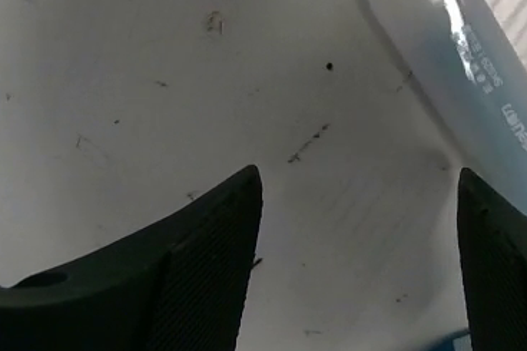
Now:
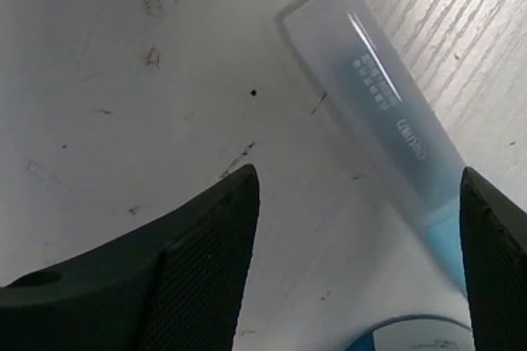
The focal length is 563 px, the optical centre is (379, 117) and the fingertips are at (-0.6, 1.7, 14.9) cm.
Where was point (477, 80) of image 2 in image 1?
out of view
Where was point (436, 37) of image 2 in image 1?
out of view
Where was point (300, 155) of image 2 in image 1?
[379, 141]
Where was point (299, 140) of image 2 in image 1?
[379, 124]
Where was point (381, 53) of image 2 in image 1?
[480, 25]
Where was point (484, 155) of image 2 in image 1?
out of view
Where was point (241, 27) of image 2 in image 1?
out of view
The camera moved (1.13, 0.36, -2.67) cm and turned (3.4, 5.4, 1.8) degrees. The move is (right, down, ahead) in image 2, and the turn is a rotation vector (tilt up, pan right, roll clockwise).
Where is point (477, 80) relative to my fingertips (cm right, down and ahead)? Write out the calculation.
In image 1: out of view, so can't triangulate
Depth ≈ 17.8 cm
Right of the camera = (x − centre x) × depth ÷ focal length = (477 − 379) × 17.8 ÷ 563 = 3.1 cm
Down from the camera = (y − centre y) × depth ÷ focal length = (80 − 117) × 17.8 ÷ 563 = -1.2 cm
From the fingertips = (right, down, depth) − fingertips = (3.1, -1.2, 17.8) − (-0.6, 1.7, 14.9) = (3.7, -2.9, 2.9) cm
Between the fingers? no
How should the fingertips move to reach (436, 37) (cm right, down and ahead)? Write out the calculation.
In image 1: out of view, so can't triangulate
Depth ≈ 17.2 cm
Right of the camera = (x − centre x) × depth ÷ focal length = (436 − 379) × 17.2 ÷ 563 = 1.7 cm
Down from the camera = (y − centre y) × depth ÷ focal length = (37 − 117) × 17.2 ÷ 563 = -2.4 cm
From the fingertips = (right, down, depth) − fingertips = (1.7, -2.4, 17.2) − (-0.6, 1.7, 14.9) = (2.3, -4.1, 2.3) cm
Between the fingers? no
